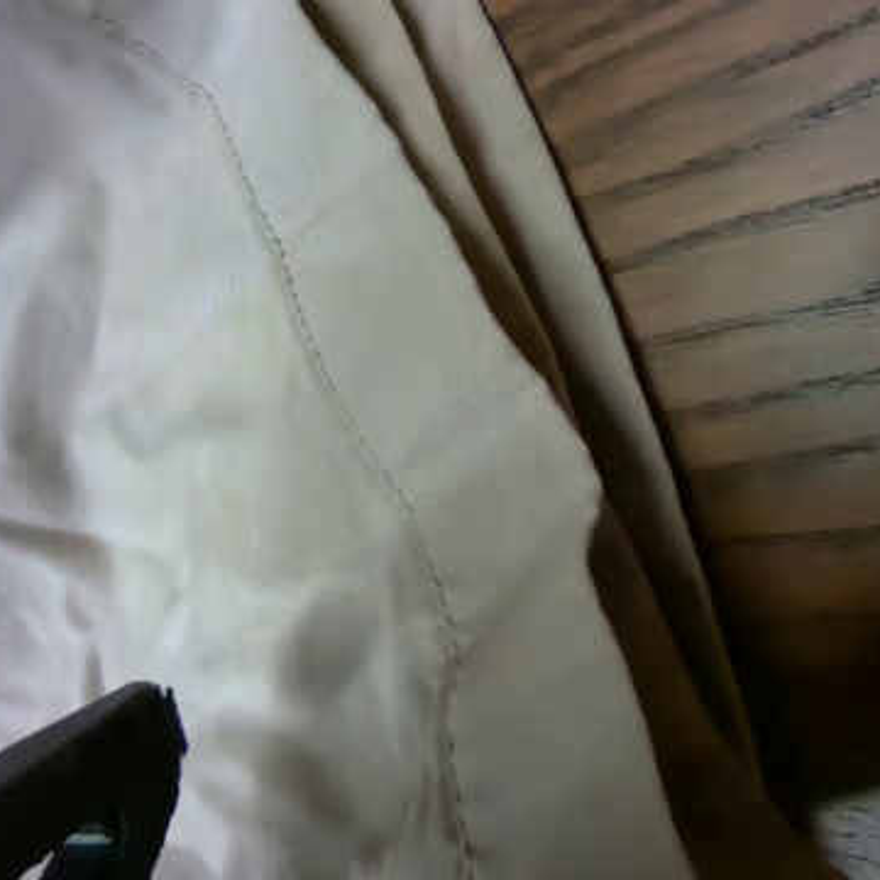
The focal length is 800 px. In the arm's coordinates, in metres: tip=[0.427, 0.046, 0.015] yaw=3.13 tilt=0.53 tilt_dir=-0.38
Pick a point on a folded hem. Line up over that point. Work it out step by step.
Folded hem: pixel (641, 587)
Where the gripper would land: (618, 650)
Error right in the picture ≈ 0.002 m
Error up in the picture ≈ 0.008 m
Picture right, in the arm's axes = (cos(yaw), sin(yaw)) = (cos(3.13), sin(3.13)) = (-1.000, 0.012)
Picture up, in the arm's axes = (-sin(yaw), cos(yaw)) = (-0.012, -1.000)
Move = error right × picture right + error up × picture up = 0.002 × (-1.000, 0.012) + 0.008 × (-0.012, -1.000) = (-0.002, -0.008) m
Goal = tip + move = (0.427, 0.046) + (-0.002, -0.008) = (0.425, 0.038) m
Distance to move = √((-0.002)² + (-0.008)²) = 0.008 m
Lined up before the move (within 0.02 m)? 0.008 < 0.02, so yes
